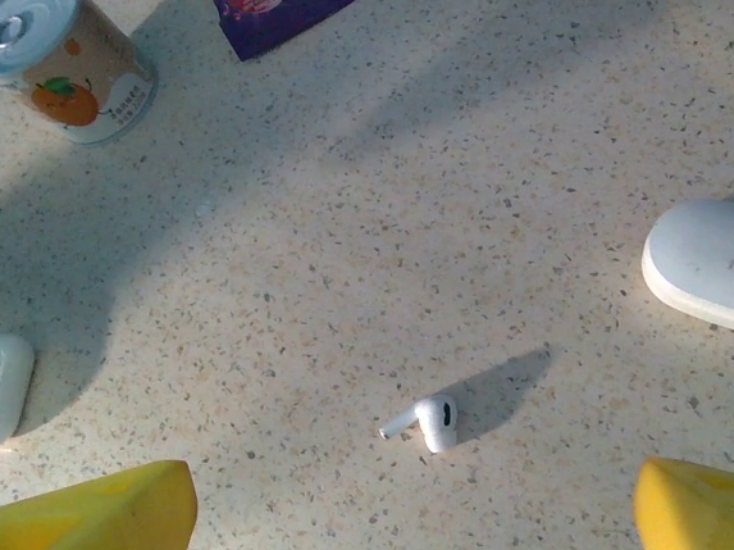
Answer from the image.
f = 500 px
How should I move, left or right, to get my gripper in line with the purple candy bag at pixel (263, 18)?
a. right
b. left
b
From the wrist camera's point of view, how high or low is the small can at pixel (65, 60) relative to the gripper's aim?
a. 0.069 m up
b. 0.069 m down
a
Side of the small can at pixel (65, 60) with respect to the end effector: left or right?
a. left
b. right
a
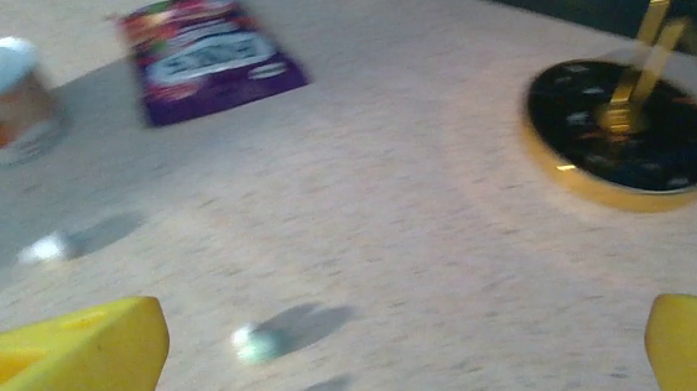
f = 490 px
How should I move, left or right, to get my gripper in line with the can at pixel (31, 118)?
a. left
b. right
a
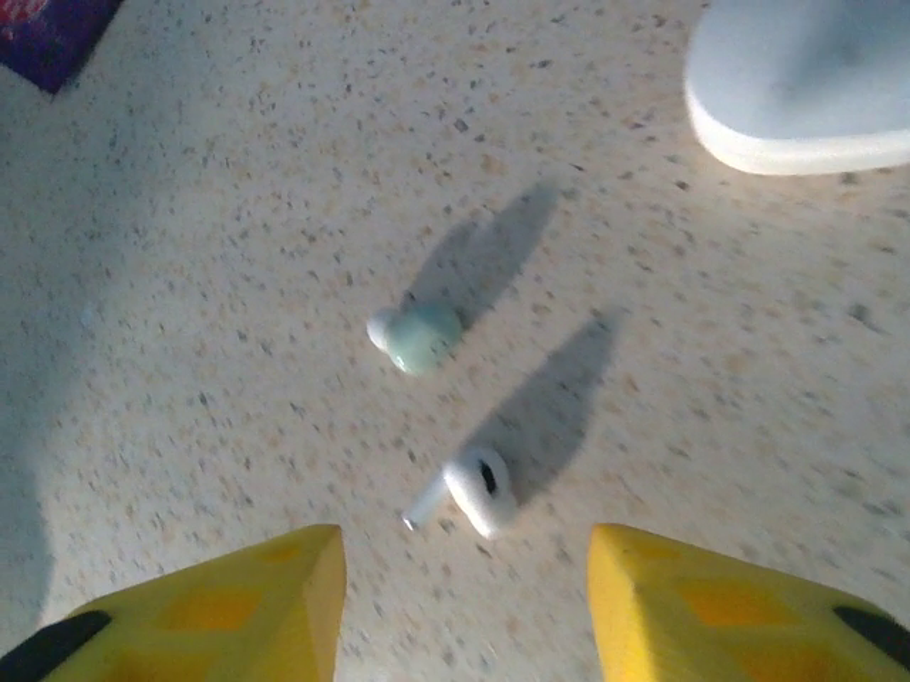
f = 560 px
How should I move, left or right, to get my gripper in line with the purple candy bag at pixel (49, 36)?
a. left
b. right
a
